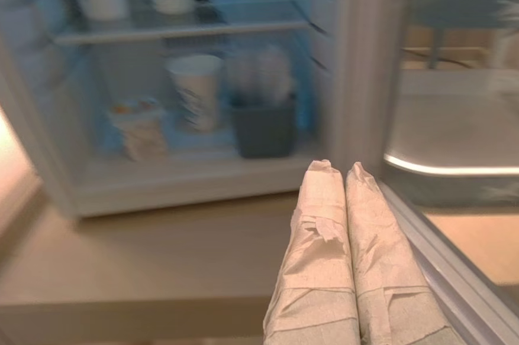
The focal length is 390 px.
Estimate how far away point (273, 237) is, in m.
0.485
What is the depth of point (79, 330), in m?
0.451
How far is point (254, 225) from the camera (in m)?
0.499
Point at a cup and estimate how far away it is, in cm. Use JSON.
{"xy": [196, 69], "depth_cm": 52.8}
